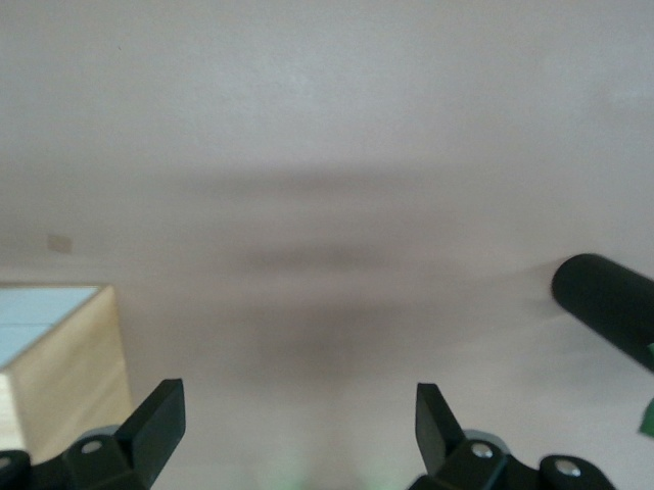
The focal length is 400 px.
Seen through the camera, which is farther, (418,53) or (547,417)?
(547,417)

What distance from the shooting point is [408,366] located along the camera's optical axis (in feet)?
2.008

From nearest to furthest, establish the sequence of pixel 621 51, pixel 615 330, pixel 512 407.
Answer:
pixel 615 330 → pixel 621 51 → pixel 512 407

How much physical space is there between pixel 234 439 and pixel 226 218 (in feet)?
1.192

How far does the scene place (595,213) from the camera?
0.557 meters

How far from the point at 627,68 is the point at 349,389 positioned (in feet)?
1.910

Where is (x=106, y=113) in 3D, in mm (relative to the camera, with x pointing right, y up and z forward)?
(-271, 162, 477)

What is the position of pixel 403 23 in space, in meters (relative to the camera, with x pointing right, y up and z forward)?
(0.088, 0.266, 0.468)

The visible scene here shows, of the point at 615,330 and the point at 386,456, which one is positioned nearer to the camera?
the point at 615,330

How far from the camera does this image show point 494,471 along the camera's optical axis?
0.097 m

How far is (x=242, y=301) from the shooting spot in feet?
1.842

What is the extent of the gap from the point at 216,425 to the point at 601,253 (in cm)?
64.1

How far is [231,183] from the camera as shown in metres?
0.512

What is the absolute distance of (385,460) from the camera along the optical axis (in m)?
0.666

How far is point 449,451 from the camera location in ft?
0.376

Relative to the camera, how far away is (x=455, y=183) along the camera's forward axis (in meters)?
0.531

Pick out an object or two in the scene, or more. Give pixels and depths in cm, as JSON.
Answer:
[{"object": "cabinet", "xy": [61, 363], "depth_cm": 43.5}, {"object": "black vase", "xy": [607, 300], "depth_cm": 47.3}]

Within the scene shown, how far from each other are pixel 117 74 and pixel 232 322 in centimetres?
35.0
